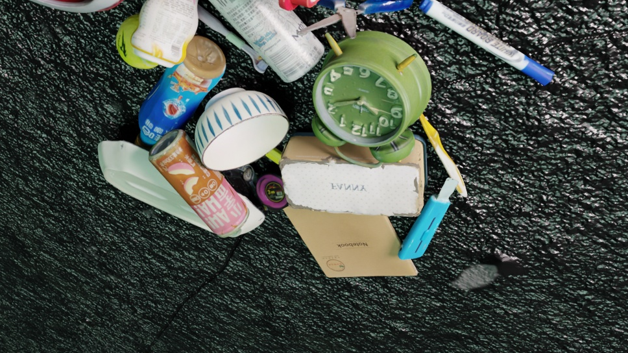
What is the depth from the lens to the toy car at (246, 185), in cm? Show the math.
Edge pixels: (233, 169), (266, 209)
Real span across the line of sight ≈ 7.4 cm
Span in the image = sqrt((266 - 233)^2 + (209 - 169)^2) = 52 px
Focal length ≈ 600 px
Distance from the camera = focal length * real span / span in the image = 600 * 7.4 / 52 = 85.4 cm
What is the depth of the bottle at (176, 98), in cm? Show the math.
Edge pixels: (216, 44), (138, 144)
Real span across the line of sight ≈ 16.4 cm
Span in the image = sqrt((216 - 138)^2 + (144 - 44)^2) = 127 px
Distance from the camera = focal length * real span / span in the image = 600 * 16.4 / 127 = 77.5 cm
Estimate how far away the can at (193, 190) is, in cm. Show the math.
Edge pixels: (159, 139), (240, 231)
Real span across the line of sight ≈ 15.7 cm
Span in the image = sqrt((240 - 159)^2 + (231 - 139)^2) = 123 px
Distance from the camera = focal length * real span / span in the image = 600 * 15.7 / 123 = 76.6 cm
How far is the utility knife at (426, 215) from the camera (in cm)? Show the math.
Edge pixels: (454, 179), (405, 259)
Real span across the line of sight ≈ 12.0 cm
Span in the image = sqrt((454 - 405)^2 + (259 - 179)^2) = 94 px
Distance from the camera = focal length * real span / span in the image = 600 * 12.0 / 94 = 76.6 cm
